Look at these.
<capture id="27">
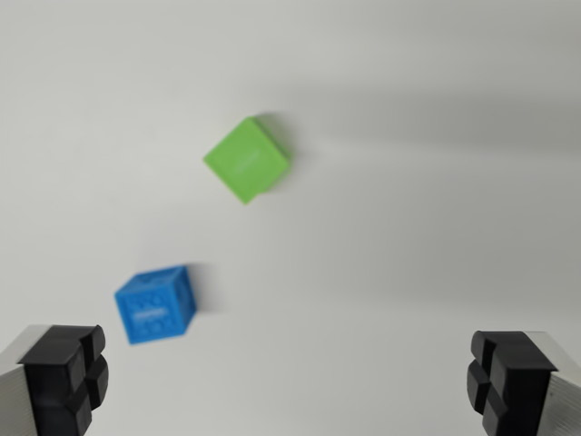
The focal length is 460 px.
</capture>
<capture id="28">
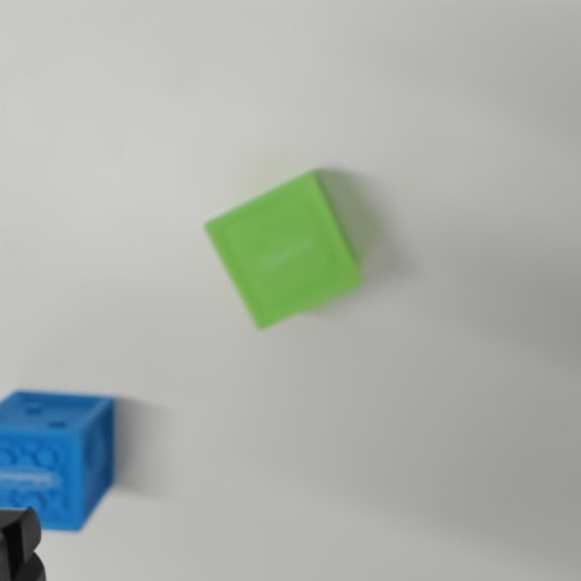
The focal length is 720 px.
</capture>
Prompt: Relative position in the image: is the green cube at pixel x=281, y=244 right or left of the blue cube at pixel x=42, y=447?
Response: Right

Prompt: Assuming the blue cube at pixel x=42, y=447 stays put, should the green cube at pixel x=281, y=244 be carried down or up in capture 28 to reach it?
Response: Down

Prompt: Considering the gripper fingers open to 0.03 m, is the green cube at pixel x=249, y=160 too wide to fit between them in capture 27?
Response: Yes

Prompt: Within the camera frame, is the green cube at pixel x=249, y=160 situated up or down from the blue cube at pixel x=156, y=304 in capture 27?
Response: Up

